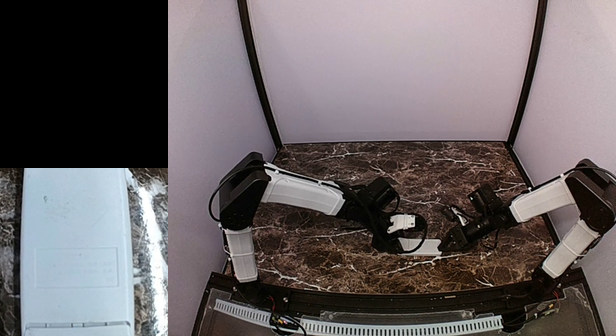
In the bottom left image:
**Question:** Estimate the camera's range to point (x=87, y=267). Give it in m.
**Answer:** 0.10 metres

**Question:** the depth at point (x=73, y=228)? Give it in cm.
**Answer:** 10 centimetres

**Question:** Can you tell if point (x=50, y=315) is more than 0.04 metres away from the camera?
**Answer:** Yes

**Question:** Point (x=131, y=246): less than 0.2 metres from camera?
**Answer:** Yes

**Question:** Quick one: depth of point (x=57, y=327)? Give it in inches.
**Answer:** 4 inches

